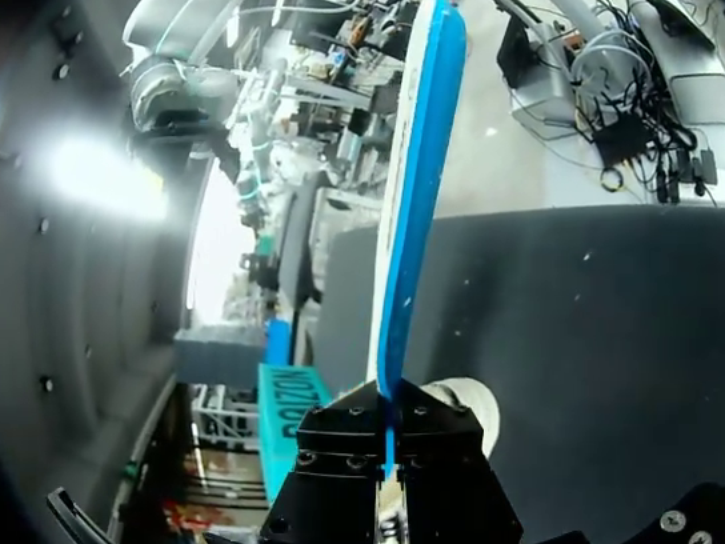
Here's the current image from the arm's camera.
Prompt: Need depth of the spot at [163, 394] from the camera. Roughly is fine. Write numbers in words.
Response: one hundred forty-seven inches

Prompt: depth from camera for the spot at [556, 92]
Roughly is fine. Write numbers in words.
Response: twenty-two inches

Prompt: I'd like the distance from the camera to the spot at [589, 375]. Roughly is fine. Write numbers in words.
Response: five inches

Prompt: Estimate depth: the spot at [453, 247]. Roughly is fine. Write numbers in words.
Response: eleven inches

Prompt: Is the distance from the camera to the spot at [212, 259] smaller than the distance from the camera to the spot at [321, 118]? Answer yes or no.
Response: no

Prompt: What is the direct line distance between the spot at [568, 292] and the spot at [453, 247]? Roughly is fine. Write numbers in words.
Response: six inches

